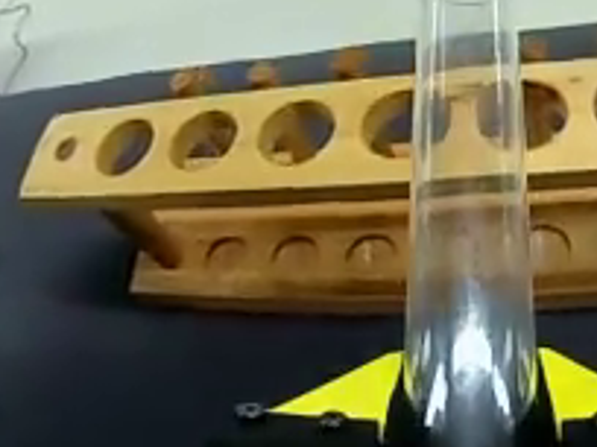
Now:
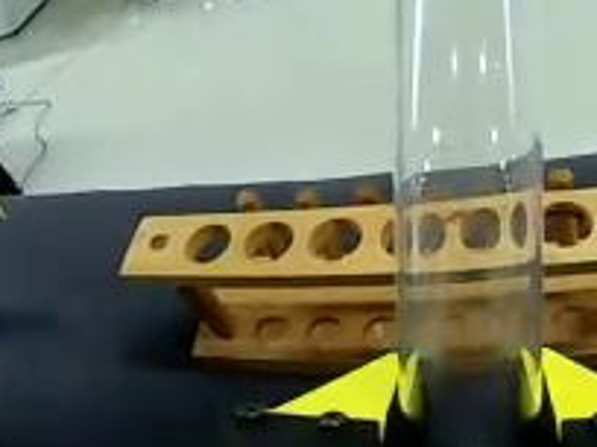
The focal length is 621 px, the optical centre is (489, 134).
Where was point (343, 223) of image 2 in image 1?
[309, 107]
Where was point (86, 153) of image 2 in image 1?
[65, 54]
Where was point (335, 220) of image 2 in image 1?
[296, 104]
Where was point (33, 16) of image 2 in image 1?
out of view
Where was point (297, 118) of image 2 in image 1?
[282, 3]
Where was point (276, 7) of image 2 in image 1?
out of view
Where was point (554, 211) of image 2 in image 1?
out of view
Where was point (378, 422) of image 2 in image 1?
on the gripper
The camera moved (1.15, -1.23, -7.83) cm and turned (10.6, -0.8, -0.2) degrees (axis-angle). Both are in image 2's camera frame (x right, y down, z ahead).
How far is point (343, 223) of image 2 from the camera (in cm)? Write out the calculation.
In image 1: (309, 107)
Lens distortion: small
With the camera's turn undone = (309, 107) rotated by (-10.6, 0.8, 0.2) degrees = (317, 222)
Parallax in x = 317 - 343 = -26 px
Pixels from centre = 317 - 489 = -172 px
Depth = (focal length * move right - pixels from centre * move ahead) / parallax = (621 * 1.15 - (-172) * (-7.83)) / (-26) = (714.15 - 1346.76) / (-26) = -632.61 / (-26) = 24.3 cm
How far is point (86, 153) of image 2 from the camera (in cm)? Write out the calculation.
In image 1: (65, 54)
Lens distortion: too large to triangulate
Depth by eye: about 181.3 cm
